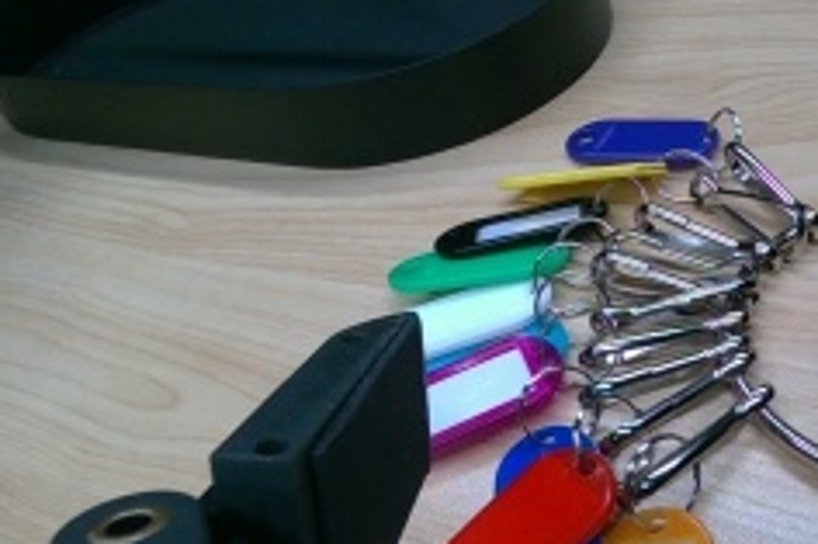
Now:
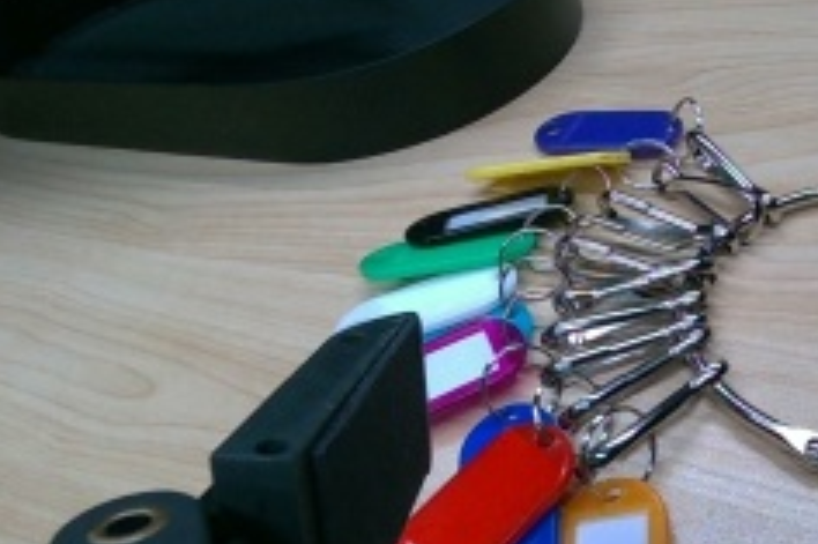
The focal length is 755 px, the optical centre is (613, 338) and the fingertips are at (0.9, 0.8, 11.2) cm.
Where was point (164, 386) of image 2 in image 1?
[189, 398]
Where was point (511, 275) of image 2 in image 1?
[546, 290]
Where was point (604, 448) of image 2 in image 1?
[648, 478]
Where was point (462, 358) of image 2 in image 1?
[496, 377]
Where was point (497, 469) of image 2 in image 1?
[535, 496]
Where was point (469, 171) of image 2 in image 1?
[500, 180]
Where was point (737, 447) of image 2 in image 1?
[785, 476]
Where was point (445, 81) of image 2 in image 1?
[475, 87]
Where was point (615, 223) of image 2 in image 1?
[651, 237]
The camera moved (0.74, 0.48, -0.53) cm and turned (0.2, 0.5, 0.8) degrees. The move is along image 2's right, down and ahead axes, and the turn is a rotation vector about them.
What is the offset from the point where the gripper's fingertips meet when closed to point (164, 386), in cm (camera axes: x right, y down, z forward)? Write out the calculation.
In image 1: (189, 398)
Lens distortion: small
Corrected for the turn = (189, 398) rotated by (-0.2, -0.5, -0.8) degrees = (181, 407)
Disparity in y = 407 - 386 = 21 px
Pixels from centre = 407 - 338 = 69 px
Depth = (focal length * move down - pixels from centre * move ahead) / disparity = (755 * 0.48 - 69 * (-0.53)) / 21 = (362.4 - (-36.57)) / 21 = 398.97 / 21 = 19.0 cm
Right of the camera = (x - centre x) * depth / focal length = (164 - 613) * 19.0 / 755 = -11.3 cm
Down from the camera = (y - centre y) * depth / focal length = (386 - 338) * 19.0 / 755 = 1.2 cm
From the fingertips = (right, down, depth) - fingertips = (-11.3, 1.2, 19.0) - (0.9, 0.8, 11.2) = (-12.2, 0.4, 7.8) cm
Is that point where the fingertips would close? no
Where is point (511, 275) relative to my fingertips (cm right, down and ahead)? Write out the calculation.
In image 1: (546, 290)
Lens distortion: small
Corrected for the turn = (546, 290) rotated by (-0.2, -0.5, -0.8) degrees = (539, 294)
Disparity in x = 539 - 511 = 28 px
Pixels from centre = 539 - 613 = -74 px
Depth = (focal length * move right - pixels from centre * move ahead) / disparity = (755 * 0.74 - (-74) * (-0.53)) / 28 = (558.7 - 39.22) / 28 = 519.48 / 28 = 18.6 cm
Right of the camera = (x - centre x) * depth / focal length = (511 - 613) * 18.6 / 755 = -2.5 cm
Down from the camera = (y - centre y) * depth / focal length = (275 - 338) * 18.6 / 755 = -1.6 cm
From the fingertips = (right, down, depth) - fingertips = (-2.5, -1.6, 18.6) - (0.9, 0.8, 11.2) = (-3.4, -2.4, 7.4) cm
Is that point where the fingertips would close? no
